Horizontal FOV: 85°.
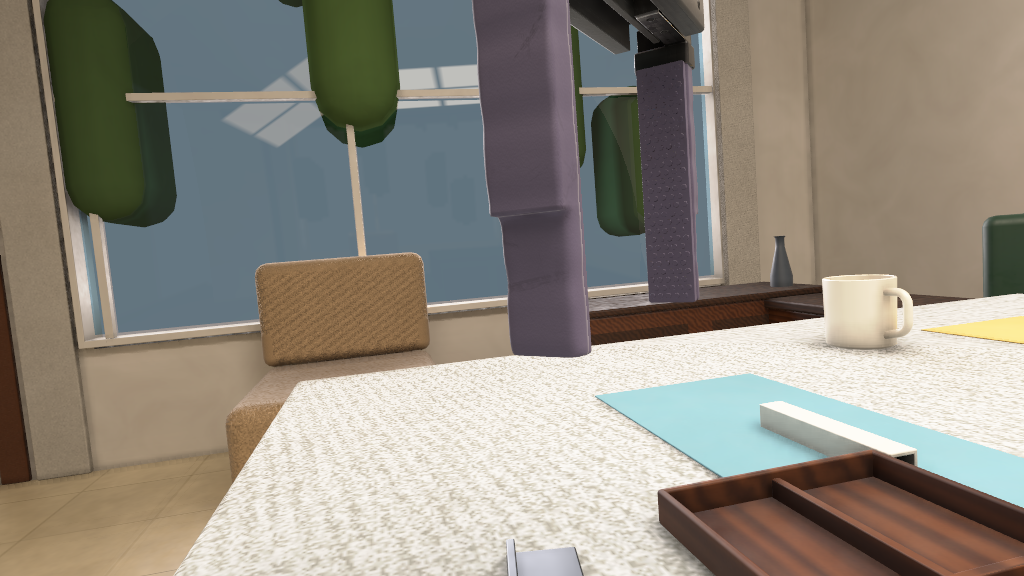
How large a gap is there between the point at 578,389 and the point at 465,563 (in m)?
0.374

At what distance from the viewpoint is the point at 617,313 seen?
7.647 ft

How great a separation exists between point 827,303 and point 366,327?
228.8cm

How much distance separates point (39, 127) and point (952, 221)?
172.33 inches

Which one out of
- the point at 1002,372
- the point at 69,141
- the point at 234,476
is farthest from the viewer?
the point at 69,141

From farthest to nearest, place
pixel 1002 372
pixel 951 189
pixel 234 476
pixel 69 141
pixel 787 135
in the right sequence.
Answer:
pixel 787 135
pixel 951 189
pixel 69 141
pixel 234 476
pixel 1002 372

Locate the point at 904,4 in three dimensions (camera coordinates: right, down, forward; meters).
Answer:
(2.023, -1.461, 2.908)

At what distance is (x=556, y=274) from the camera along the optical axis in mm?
167

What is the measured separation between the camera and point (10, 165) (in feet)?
8.528

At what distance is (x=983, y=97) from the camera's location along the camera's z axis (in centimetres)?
257.9

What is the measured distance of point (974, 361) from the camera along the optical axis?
663 mm

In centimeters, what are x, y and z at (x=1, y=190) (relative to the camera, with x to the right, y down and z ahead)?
(-234.9, -44.9, 259.6)

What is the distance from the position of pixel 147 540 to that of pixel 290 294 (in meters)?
1.122

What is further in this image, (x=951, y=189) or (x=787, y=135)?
(x=787, y=135)

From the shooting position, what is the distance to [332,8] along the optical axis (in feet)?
8.844

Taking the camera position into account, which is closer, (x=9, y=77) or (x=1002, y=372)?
(x=1002, y=372)

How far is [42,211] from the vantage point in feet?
8.655

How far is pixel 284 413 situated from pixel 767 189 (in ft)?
11.589

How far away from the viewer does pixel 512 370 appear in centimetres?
80.8

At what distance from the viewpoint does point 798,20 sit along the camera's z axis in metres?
3.547

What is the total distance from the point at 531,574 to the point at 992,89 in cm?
327.8

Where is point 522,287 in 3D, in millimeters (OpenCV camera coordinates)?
(3, 0, 174)

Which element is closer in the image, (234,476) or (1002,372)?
(1002,372)
